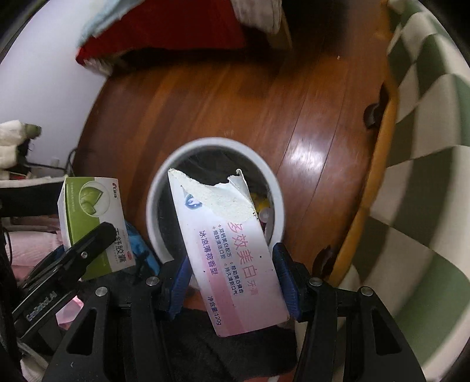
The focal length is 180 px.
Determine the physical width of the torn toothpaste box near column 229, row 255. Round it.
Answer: About 4 cm across.
